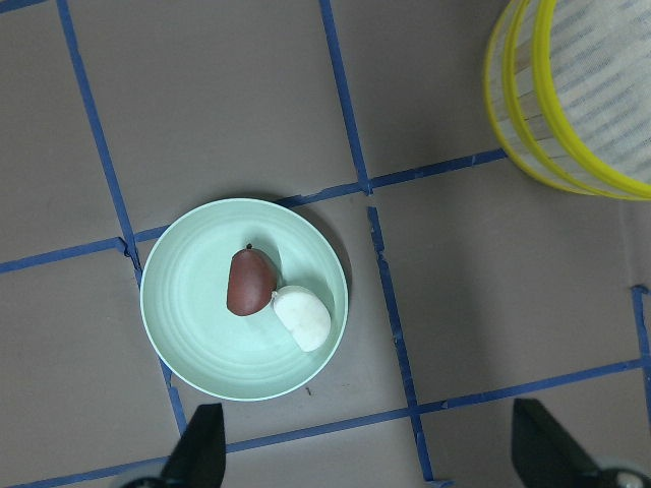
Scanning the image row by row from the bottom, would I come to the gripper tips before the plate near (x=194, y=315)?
yes
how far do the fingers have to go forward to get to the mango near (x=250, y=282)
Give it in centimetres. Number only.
27.3
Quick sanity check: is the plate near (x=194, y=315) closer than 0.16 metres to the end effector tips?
no
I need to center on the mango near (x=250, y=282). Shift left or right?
left
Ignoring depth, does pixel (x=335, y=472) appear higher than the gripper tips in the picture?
no
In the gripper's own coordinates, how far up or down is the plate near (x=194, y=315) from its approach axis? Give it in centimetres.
down: 4.8
